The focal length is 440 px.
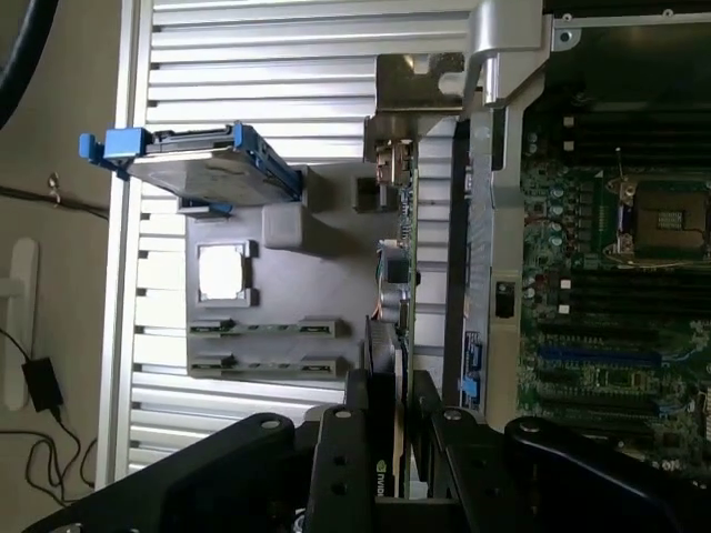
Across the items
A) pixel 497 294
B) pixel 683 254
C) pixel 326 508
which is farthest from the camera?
pixel 683 254

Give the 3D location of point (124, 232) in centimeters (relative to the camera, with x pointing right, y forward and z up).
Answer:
(-24.4, 46.1, 4.1)

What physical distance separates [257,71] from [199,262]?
202 mm

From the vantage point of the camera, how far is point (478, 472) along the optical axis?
83 mm

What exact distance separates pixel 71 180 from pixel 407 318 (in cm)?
156.3

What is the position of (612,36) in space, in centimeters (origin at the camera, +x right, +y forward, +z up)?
(14.6, 24.4, 13.3)

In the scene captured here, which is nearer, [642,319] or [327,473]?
[327,473]

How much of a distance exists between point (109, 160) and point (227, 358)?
0.208m

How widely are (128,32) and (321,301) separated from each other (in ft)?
1.160

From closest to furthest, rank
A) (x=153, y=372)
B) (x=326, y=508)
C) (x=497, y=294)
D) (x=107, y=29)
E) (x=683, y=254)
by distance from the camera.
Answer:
1. (x=326, y=508)
2. (x=497, y=294)
3. (x=683, y=254)
4. (x=153, y=372)
5. (x=107, y=29)

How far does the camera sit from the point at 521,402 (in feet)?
1.235

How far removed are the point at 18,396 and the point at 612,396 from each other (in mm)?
1667

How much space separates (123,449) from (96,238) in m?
1.119

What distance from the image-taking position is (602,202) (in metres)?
0.367

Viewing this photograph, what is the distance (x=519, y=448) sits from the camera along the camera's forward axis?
99mm

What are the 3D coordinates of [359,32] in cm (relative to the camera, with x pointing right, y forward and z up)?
(0.5, 42.5, 23.4)

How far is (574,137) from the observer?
0.366 metres

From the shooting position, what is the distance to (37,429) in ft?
4.609

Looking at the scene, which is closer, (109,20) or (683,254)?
(683,254)

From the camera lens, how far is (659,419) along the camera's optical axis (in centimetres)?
35.7

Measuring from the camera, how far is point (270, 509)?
100mm

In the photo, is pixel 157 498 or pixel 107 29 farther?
pixel 107 29

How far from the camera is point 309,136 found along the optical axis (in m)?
0.433
